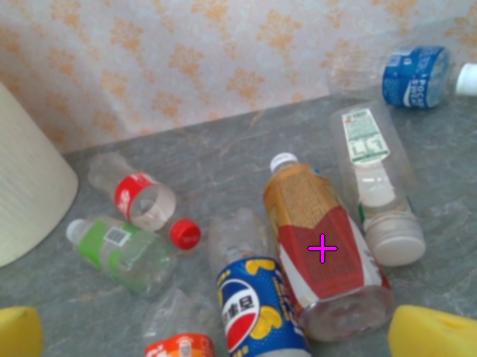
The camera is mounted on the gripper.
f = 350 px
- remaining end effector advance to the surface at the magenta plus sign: 14.0 centimeters
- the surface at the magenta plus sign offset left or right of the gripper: right 7.8 centimeters
